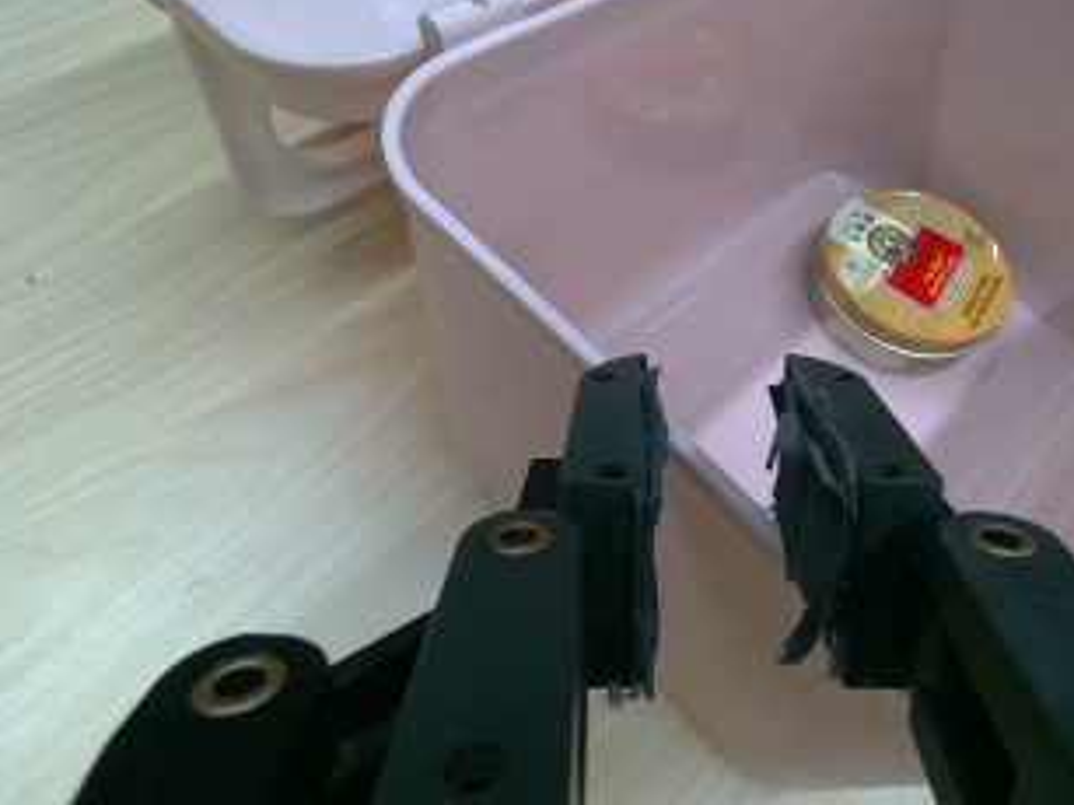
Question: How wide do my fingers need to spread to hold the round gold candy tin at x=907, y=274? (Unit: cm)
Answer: 6.5 cm

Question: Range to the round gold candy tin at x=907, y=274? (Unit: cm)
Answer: I'd estimate 26.4 cm.

